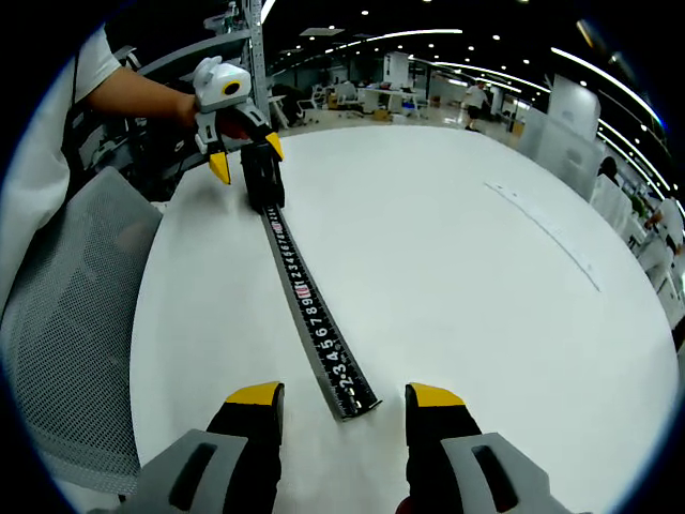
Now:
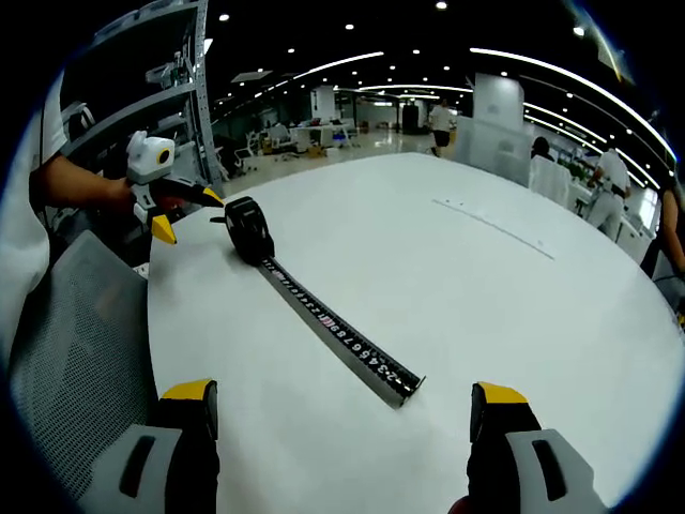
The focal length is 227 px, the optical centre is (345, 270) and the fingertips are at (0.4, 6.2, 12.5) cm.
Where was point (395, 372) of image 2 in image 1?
[352, 378]
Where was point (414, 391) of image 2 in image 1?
[366, 411]
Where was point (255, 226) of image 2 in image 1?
[262, 170]
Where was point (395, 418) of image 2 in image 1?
[334, 431]
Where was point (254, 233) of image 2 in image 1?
[262, 178]
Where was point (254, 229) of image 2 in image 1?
[261, 173]
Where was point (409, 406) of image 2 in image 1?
[356, 425]
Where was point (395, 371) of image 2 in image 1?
[353, 377]
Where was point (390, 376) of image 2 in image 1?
[344, 381]
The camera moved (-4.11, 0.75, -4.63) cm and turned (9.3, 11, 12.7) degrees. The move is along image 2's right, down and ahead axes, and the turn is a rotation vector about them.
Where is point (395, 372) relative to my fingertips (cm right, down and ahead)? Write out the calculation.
Same point in image 1: (352, 378)
Lens distortion: small
Without the rotation = (352, 378) rotated by (-9.3, -11, -12.7) degrees = (337, 428)
Parallax in x = 337 - 395 = -58 px
Pixels from centre = 337 - 345 = -8 px
Depth = (focal length * move right - pixels from centre * move ahead) / parallax = (227 * (-4.11) - (-8) * (-4.63)) / (-58) = (-932.97 - 37.04) / (-58) = -970.01 / (-58) = 16.7 cm
Right of the camera: about 4.0 cm
Down from the camera: about 8.2 cm
Offset = (right, down, depth) - fingertips = (4.0, 8.2, 16.7) - (0.4, 6.2, 12.5) = (3.6, 2.0, 4.2) cm
Between the fingers? no
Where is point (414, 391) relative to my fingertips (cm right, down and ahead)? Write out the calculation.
Same point in image 1: (366, 411)
Lens distortion: noticeable, but triangulation still works here
Without the rotation = (366, 411) rotated by (-9.3, -11, -12.7) degrees = (361, 461)
Parallax in y = 461 - 391 = 70 px
Pixels from centre = 461 - 270 = 191 px
Depth = (focal length * move down - pixels from centre * move ahead) / parallax = (227 * 0.75 - 191 * (-4.63)) / 70 = (170.25 - (-884.33)) / 70 = 1054.58 / 70 = 15.1 cm
Right of the camera: about 5.3 cm
Down from the camera: about 9.3 cm
Offset = (right, down, depth) - fingertips = (5.3, 9.3, 15.1) - (0.4, 6.2, 12.5) = (4.9, 3.1, 2.6) cm
Between the fingers? no
